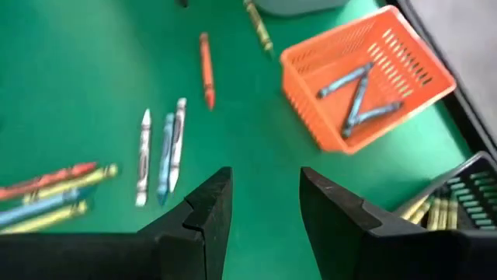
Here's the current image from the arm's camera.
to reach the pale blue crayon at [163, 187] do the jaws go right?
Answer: No.
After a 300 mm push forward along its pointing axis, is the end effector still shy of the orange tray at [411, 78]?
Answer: No.
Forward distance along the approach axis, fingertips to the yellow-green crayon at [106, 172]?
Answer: Close to 11.0 cm.
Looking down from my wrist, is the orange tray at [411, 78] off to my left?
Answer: No.
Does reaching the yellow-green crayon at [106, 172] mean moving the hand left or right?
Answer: The yellow-green crayon at [106, 172]? left.
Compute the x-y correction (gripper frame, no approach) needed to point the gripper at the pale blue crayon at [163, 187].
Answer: The gripper should go 8.9 cm left and 6.9 cm down.
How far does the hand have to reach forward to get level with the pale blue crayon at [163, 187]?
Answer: About 10.7 cm, forward only.
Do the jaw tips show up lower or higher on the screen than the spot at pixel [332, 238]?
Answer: In the shot, the jaw tips appear higher than the spot at pixel [332, 238].
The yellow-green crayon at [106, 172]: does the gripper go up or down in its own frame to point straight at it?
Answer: It's down in the gripper's frame.
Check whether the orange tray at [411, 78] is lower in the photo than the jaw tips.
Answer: No.
